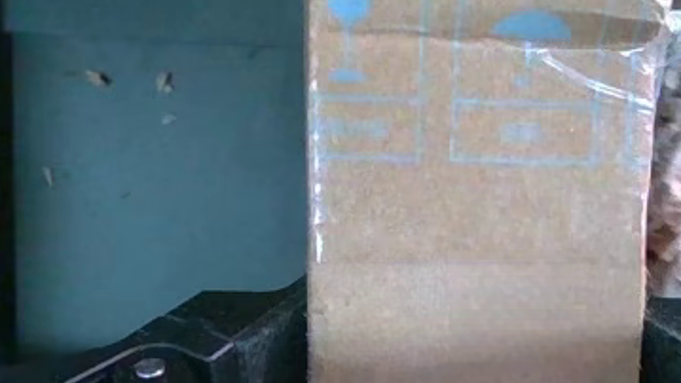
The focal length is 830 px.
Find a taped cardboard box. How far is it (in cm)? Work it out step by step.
Pixel: (484, 143)
Edges: (310, 193), (644, 207)
Apparent span = √((644 - 310)² + (207 - 193)²) = 334 px
Actual span ≈ 5.0 cm
Depth = focal length × actual span / apparent span = 830 × 5.0 / 334 = 12.4 cm
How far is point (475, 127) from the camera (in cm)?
12.2
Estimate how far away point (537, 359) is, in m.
0.129
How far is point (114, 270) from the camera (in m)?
0.430
